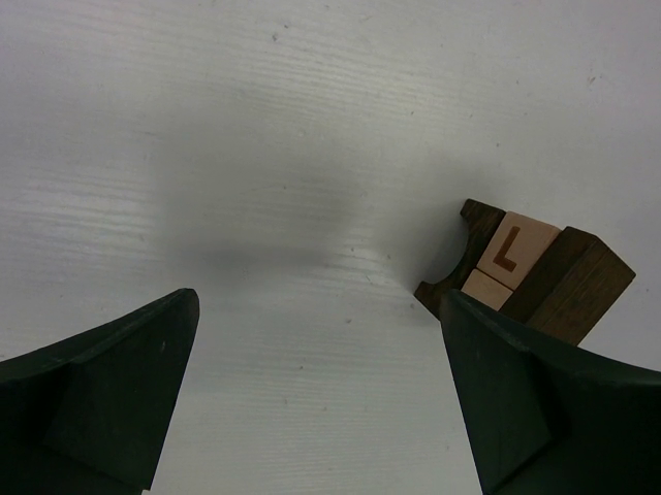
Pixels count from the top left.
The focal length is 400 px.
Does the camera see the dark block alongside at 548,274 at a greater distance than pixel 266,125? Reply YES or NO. NO
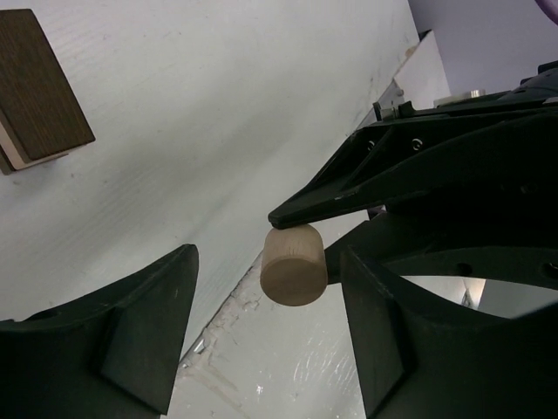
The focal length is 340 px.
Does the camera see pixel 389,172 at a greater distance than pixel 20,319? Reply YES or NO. NO
